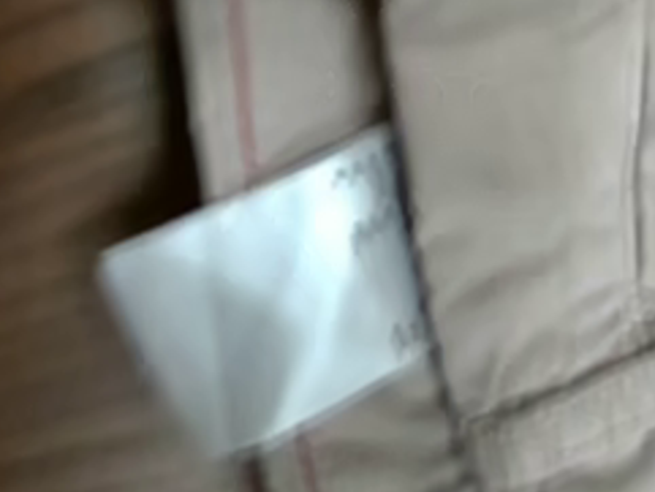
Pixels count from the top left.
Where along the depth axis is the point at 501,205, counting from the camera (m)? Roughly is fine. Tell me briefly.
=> Roughly 0.13 m from the viewpoint.
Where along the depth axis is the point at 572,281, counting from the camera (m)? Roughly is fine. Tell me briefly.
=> Roughly 0.14 m from the viewpoint.
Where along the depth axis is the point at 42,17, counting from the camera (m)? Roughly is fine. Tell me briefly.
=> Roughly 0.14 m from the viewpoint.
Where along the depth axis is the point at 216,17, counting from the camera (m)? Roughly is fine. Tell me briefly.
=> Roughly 0.12 m from the viewpoint.
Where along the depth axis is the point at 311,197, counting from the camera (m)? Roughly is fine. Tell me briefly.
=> Roughly 0.13 m from the viewpoint.
